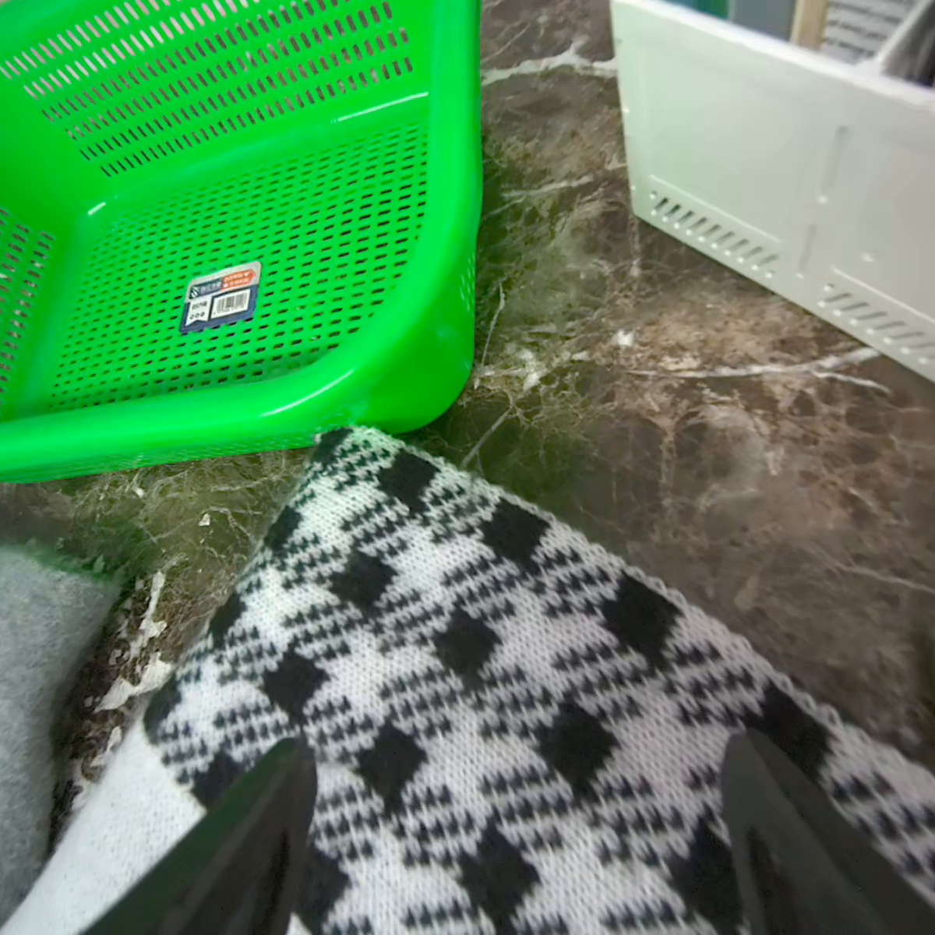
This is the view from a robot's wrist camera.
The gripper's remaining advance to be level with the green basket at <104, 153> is 13.0 in.
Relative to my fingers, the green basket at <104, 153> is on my left.
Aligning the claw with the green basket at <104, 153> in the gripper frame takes 10.7 in left and 4.2 in up.
